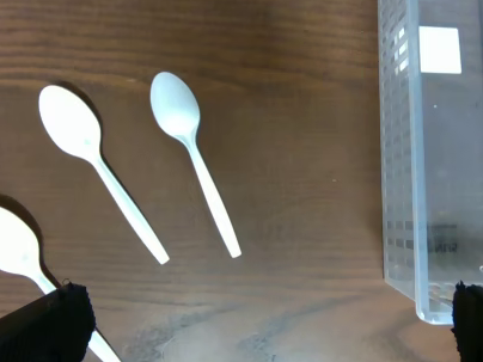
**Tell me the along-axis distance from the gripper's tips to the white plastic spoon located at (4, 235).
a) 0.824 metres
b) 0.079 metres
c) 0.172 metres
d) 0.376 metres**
c)

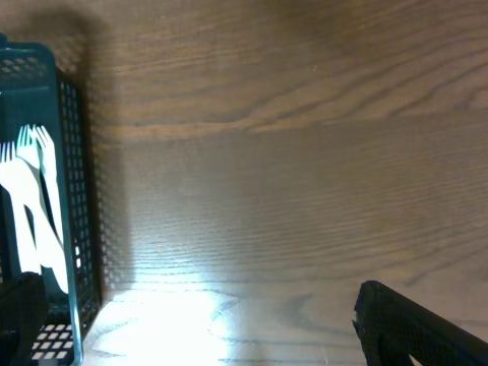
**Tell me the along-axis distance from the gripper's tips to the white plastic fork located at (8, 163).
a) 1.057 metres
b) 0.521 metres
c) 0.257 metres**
c)

